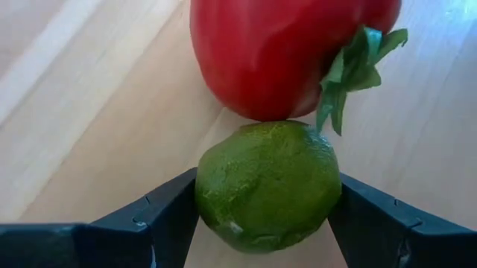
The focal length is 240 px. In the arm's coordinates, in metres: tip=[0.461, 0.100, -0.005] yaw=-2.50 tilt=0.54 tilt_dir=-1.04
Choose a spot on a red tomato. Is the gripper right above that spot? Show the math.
Red tomato: pixel (291, 53)
Spot straight below the gripper: (262, 178)
Error right in the image ≈ 0.002 m
Error up in the image ≈ 0.034 m
Image right, in the arm's axes = (cos(yaw), sin(yaw)) = (cos(-2.50), sin(-2.50)) = (-0.801, -0.598)
Image up, in the arm's axes = (-sin(yaw), cos(yaw)) = (0.598, -0.801)
Move = error right × image right + error up × image up = 0.002 × (-0.801, -0.598) + 0.034 × (0.598, -0.801) = (0.019, -0.028) m
New position = tip + move = (0.461, 0.100) + (0.019, -0.028) = (0.480, 0.072) m
Distance to move = √(0.019² + (-0.028)²) = 0.034 m
Lined up (within 0.02 m)? 0.034 ≥ 0.02, so no
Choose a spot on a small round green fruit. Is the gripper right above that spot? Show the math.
Small round green fruit: pixel (267, 186)
Spot straight below the gripper: (262, 178)
Error right in the image ≈ -0.004 m
Error up in the image ≈ -0.003 m
Image right, in the arm's axes = (cos(yaw), sin(yaw)) = (cos(-2.50), sin(-2.50)) = (-0.801, -0.598)
Image up, in the arm's axes = (-sin(yaw), cos(yaw)) = (0.598, -0.801)
Move = error right × image right + error up × image up = -0.004 × (-0.801, -0.598) + (-0.003) × (0.598, -0.801) = (0.001, 0.005) m
New position = tip + move = (0.461, 0.100) + (0.001, 0.005) = (0.462, 0.105) m
Distance to move = √(0.001² + 0.005²) = 0.005 m
Lined up (within 0.02 m)? 0.005 < 0.02, so yes
